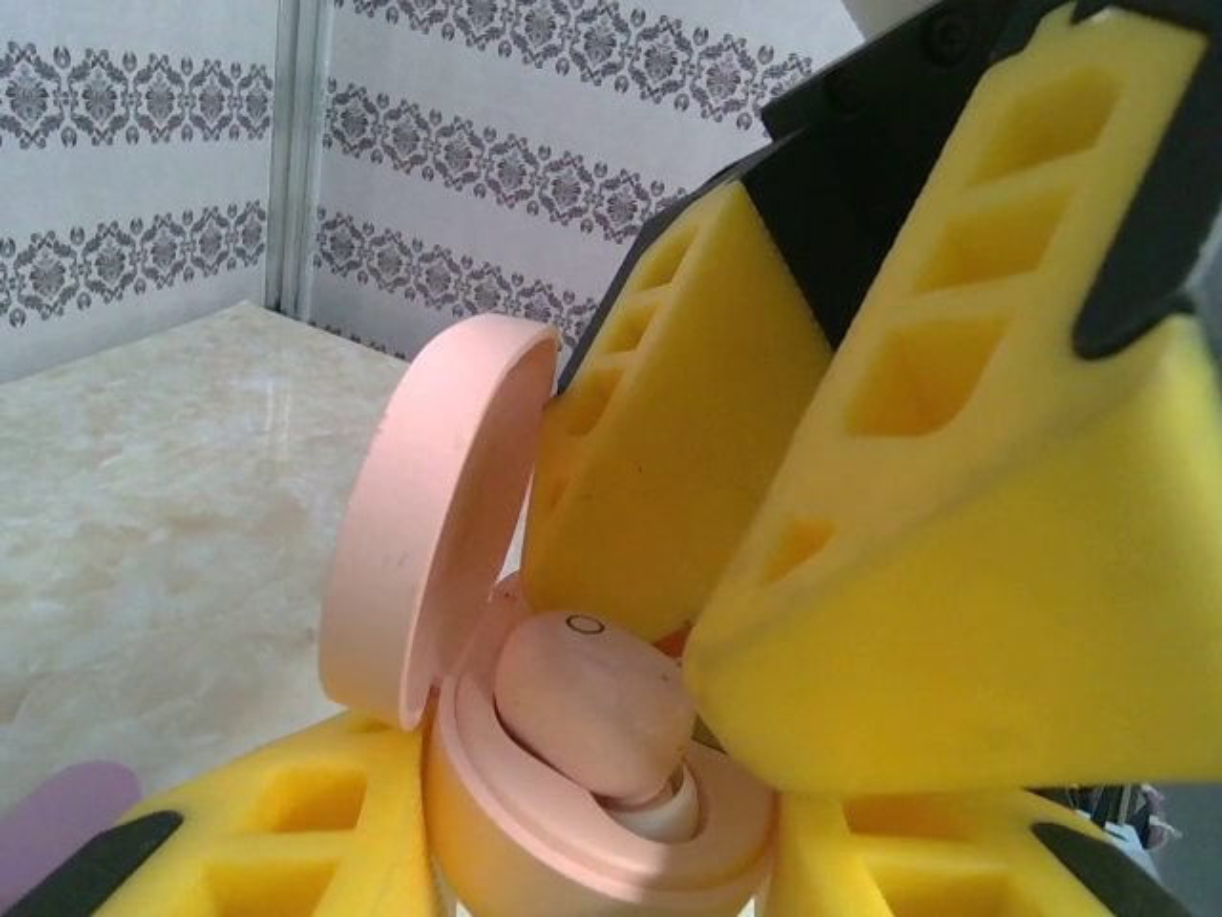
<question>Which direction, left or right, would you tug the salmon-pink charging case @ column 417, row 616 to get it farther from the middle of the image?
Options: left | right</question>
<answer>left</answer>
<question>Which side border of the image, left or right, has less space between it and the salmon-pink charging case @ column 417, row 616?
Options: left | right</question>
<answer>left</answer>
